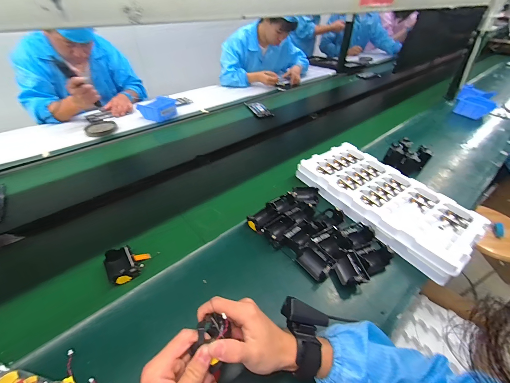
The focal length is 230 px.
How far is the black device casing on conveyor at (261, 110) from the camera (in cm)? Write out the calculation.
Opposite edges: (244, 103), (274, 116)
True span ≈ 15.9 cm
Apparent span = sqrt((274 - 244)^2 + (116 - 103)^2) = 33 px
Depth = focal length * true span / apparent span = 230 * 15.9 / 33 = 110.8 cm
